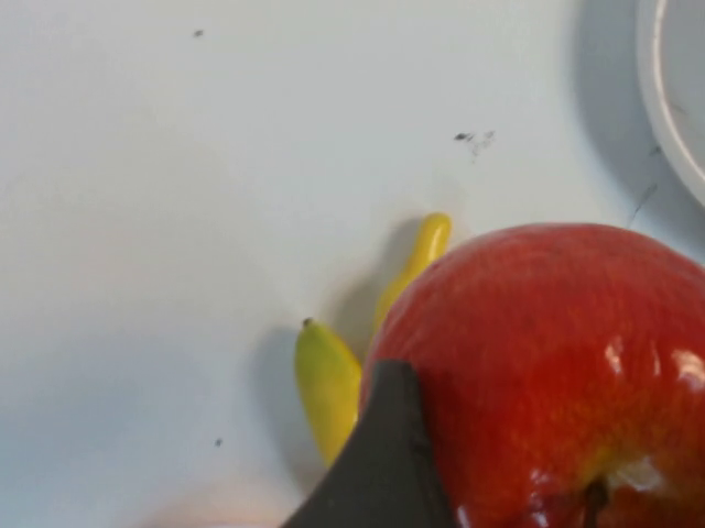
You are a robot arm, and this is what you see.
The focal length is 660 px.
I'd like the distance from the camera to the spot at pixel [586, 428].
~0.101 m
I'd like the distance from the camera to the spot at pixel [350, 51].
~0.295 m
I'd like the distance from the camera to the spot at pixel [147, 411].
~0.325 m
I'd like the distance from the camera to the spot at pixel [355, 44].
~0.295 m
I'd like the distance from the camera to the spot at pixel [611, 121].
~0.283 m
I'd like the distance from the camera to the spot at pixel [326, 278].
~0.307 m
